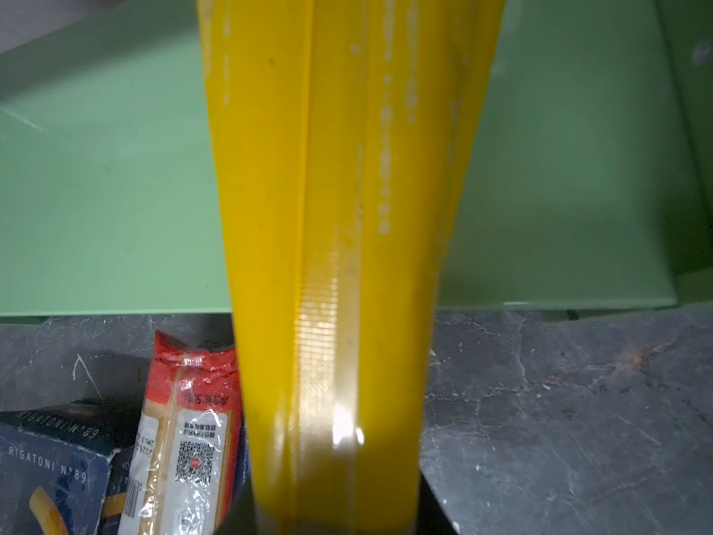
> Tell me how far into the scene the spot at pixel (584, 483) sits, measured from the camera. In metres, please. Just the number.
0.190
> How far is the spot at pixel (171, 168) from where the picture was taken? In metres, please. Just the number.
0.155
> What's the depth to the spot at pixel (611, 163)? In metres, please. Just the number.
0.104
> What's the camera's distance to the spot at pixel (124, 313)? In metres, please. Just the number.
0.145
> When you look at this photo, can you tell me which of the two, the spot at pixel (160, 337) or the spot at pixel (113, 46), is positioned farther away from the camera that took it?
spot at pixel (160, 337)
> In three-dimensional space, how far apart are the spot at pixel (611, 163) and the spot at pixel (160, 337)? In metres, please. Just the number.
0.287
